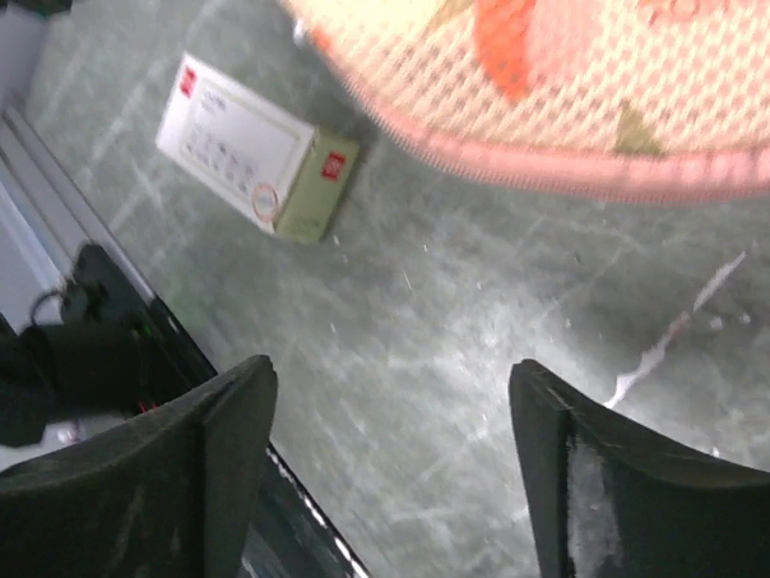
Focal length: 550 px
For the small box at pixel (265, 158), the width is 5.2 cm.
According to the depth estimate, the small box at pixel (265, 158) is 25.9 cm from the camera.
